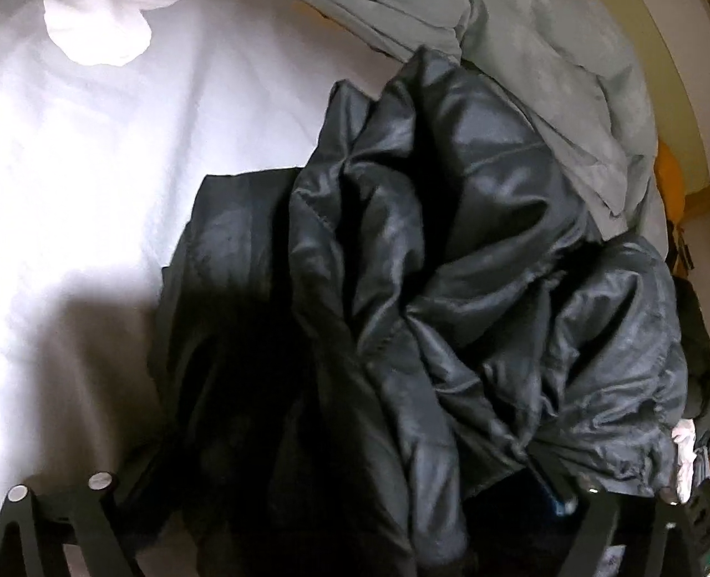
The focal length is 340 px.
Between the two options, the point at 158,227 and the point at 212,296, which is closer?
the point at 212,296

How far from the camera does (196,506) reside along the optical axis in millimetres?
74

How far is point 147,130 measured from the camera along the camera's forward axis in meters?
0.118

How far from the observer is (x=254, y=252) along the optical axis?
86 millimetres

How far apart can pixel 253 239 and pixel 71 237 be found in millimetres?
73

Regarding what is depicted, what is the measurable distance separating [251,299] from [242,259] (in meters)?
0.011

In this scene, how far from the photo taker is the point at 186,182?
12.3 centimetres

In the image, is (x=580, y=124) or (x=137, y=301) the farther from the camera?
(x=580, y=124)

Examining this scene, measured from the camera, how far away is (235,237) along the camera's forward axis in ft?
0.287

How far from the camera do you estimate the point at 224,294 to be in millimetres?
83

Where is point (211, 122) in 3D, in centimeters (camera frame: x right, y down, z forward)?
(-6.7, -8.1, 13.9)

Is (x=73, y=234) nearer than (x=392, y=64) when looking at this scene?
Yes

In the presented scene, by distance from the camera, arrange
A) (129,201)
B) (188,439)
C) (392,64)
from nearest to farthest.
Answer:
(188,439) → (129,201) → (392,64)

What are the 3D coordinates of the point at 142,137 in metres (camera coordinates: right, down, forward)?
(-0.090, -0.067, 0.115)

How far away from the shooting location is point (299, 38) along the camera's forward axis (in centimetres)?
21.2

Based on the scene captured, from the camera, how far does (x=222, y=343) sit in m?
0.080

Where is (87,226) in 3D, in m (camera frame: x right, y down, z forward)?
(-0.095, -0.025, 0.093)

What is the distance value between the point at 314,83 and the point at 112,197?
0.507ft

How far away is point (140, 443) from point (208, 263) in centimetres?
6.3

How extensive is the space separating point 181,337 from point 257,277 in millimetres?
27

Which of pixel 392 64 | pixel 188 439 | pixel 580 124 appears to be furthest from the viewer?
pixel 580 124

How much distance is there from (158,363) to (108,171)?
0.263ft

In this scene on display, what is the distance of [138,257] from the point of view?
10.3cm
